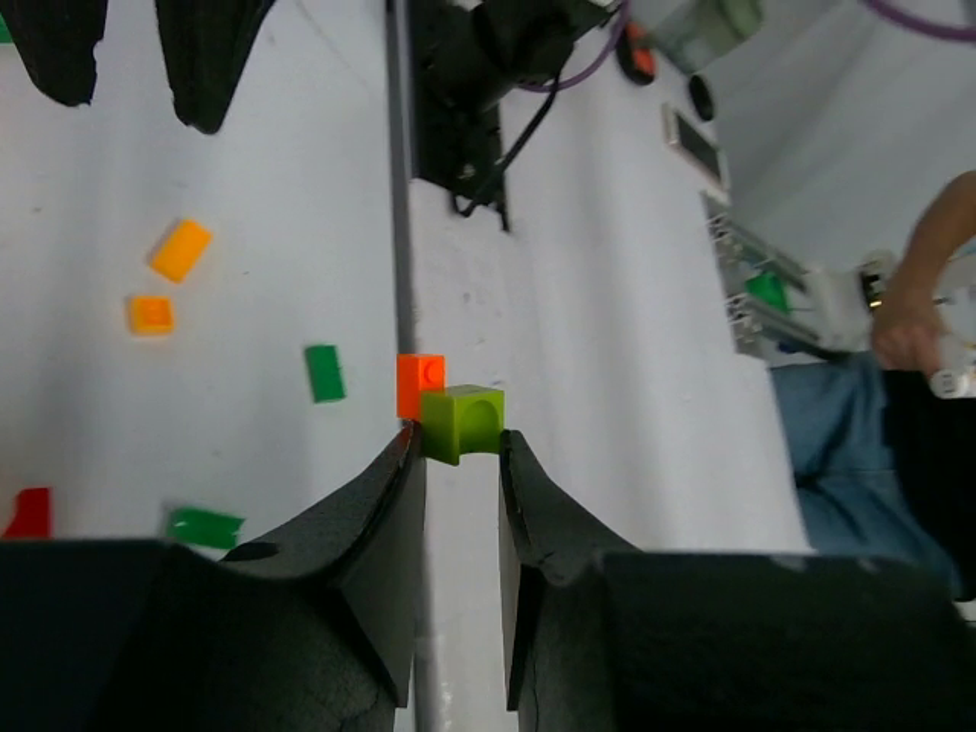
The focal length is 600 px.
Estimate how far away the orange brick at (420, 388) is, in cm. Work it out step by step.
True size ≈ 1.1 cm
Endpoints: (398, 388), (443, 388)
Apparent size = 443 − 398 = 45 px
Depth = focal length × true size ÷ apparent size = 600 × 1.1 ÷ 45 = 14.7 cm
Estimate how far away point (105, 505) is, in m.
0.255
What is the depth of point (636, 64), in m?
0.743
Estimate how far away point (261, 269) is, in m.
0.337
